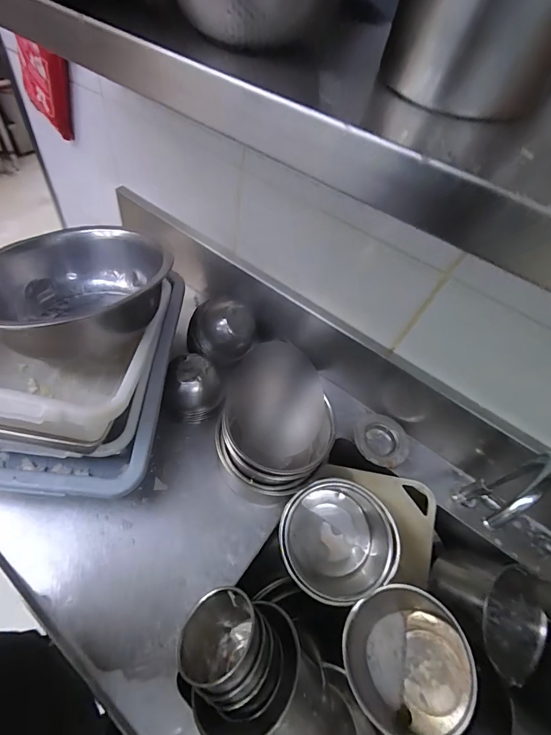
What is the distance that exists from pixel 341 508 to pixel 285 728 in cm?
34.4

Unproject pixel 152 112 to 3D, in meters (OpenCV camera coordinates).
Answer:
(-0.267, -0.551, 0.729)

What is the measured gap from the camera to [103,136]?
33.82 inches

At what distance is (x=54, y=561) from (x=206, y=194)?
38.19 inches

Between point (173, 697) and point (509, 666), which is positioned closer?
point (173, 697)

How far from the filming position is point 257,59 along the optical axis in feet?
1.120

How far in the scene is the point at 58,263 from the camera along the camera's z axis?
682mm

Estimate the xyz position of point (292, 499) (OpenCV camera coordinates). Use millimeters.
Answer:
(25, 239, 682)

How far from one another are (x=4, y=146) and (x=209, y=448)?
2.437 m

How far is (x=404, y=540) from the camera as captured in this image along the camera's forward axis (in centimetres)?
76.4

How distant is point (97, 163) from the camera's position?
38.07 inches

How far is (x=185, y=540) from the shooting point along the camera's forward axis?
0.651m

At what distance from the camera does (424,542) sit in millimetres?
757

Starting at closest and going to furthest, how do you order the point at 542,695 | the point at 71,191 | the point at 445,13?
the point at 445,13
the point at 542,695
the point at 71,191

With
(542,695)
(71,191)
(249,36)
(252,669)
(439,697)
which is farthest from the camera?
(71,191)

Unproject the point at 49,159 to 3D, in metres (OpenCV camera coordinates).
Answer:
(-0.699, -0.641, 1.010)

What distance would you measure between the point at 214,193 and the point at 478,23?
2.846ft

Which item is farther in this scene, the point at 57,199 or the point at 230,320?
the point at 57,199

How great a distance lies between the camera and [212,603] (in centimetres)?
59.3

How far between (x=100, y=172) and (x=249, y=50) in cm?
88.1

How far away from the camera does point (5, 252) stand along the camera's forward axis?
2.108 ft

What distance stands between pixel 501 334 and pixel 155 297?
24.63 inches

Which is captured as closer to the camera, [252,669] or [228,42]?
[228,42]
